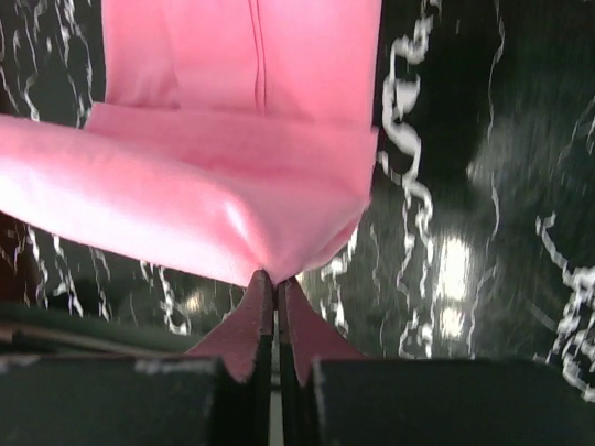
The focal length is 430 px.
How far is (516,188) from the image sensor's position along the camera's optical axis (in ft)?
0.900

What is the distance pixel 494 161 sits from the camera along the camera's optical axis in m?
0.274

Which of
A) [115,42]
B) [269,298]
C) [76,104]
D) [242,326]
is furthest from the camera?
[76,104]

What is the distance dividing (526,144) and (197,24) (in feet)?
0.753

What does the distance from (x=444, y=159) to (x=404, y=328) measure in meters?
0.126

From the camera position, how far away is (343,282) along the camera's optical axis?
0.328 meters

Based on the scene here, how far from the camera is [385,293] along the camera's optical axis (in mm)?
320

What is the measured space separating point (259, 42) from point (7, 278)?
38.6 cm

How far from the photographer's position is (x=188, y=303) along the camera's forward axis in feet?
1.254

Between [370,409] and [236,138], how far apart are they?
0.280 m

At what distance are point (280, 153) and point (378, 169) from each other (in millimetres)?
68

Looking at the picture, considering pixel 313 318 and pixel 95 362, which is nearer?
pixel 95 362

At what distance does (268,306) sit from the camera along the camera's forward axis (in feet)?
0.367

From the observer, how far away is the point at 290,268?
0.151 metres

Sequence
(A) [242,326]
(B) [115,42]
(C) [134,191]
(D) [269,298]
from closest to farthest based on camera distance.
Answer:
(A) [242,326], (D) [269,298], (C) [134,191], (B) [115,42]

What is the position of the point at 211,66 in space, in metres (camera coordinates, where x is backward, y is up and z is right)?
(-0.302, 0.110, -0.061)

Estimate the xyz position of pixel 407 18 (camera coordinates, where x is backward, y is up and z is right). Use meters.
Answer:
(-0.270, 0.127, 0.068)

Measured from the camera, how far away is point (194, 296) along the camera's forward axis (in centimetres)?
37.8

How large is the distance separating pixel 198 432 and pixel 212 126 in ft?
0.953

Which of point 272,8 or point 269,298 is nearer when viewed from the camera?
point 269,298

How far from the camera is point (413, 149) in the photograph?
0.288 metres

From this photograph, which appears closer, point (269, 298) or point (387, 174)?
point (269, 298)

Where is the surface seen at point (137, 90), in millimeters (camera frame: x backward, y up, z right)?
(-330, 103, -125)
